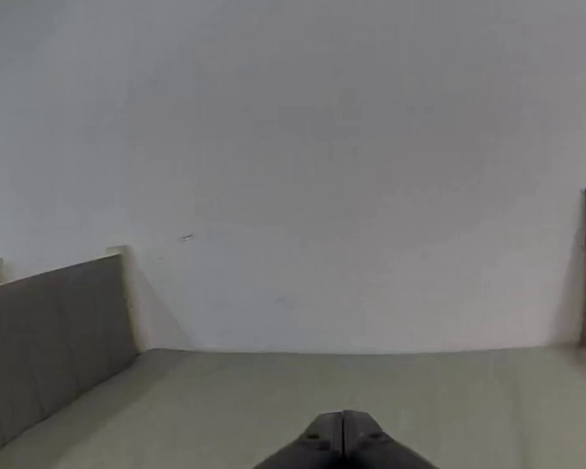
Query: Is it the case that point [289, 227] is closer to the camera than point [52, 120]? (yes/no)
Result: yes
Query: Estimate the distance from the camera to point [241, 199]. Give it in cm. Roughly is fine.
Result: The camera depth at point [241, 199] is 109 cm.
Query: Give me the range from the camera to point [345, 263]. Give it in cm. Roughly is fine.
Result: The camera depth at point [345, 263] is 103 cm.
